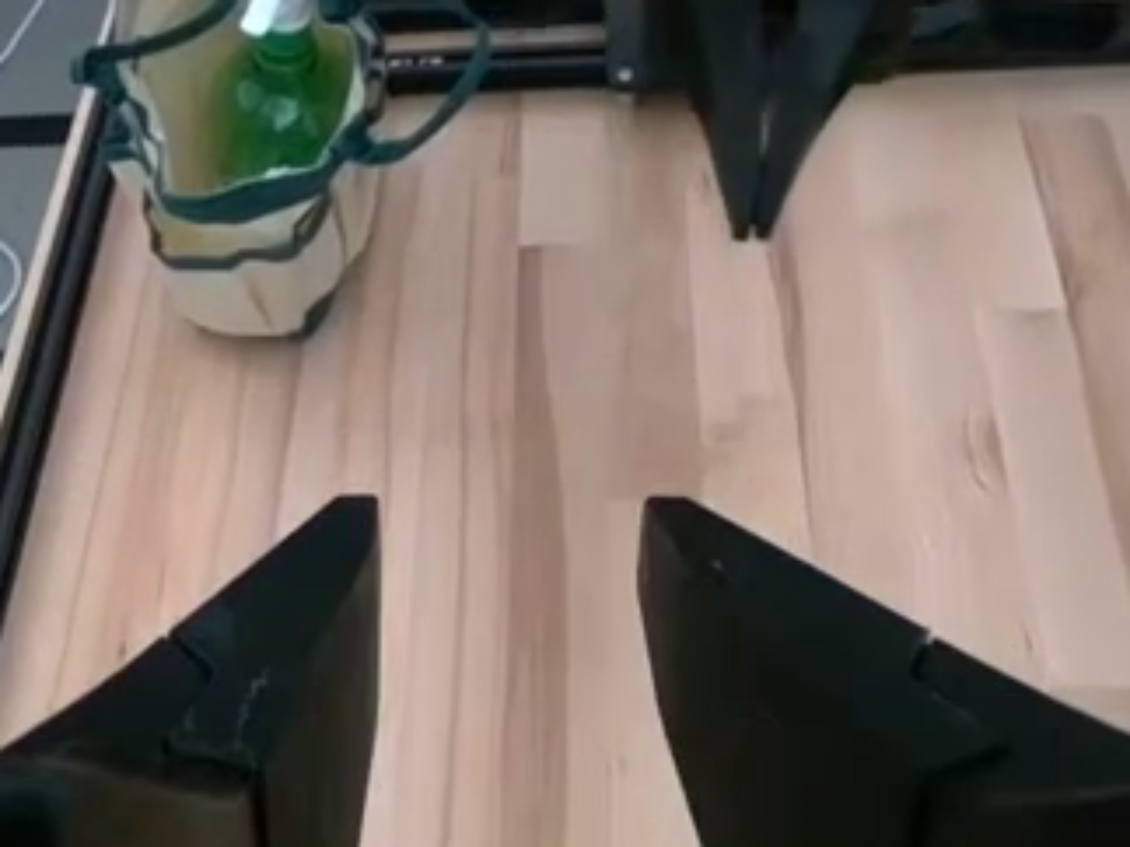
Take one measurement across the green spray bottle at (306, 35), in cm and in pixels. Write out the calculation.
Real size ≈ 5.6 cm
Endpoints: (245, 10), (352, 54)
Size in pixels = √((352 - 245)² + (54 - 10)²) = 116 px
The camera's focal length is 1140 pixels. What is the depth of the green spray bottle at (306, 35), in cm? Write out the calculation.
Depth = focal length × real size / size in pixels = 1140 × 5.6 / 116 = 55.0 cm
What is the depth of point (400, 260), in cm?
63.8
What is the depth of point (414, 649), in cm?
52.3
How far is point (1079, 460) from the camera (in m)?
0.526
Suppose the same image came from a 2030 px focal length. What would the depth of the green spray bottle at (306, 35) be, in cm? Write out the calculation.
Depth = focal length × real size / size in pixels = 2030 × 5.6 / 116 = 98.0 cm
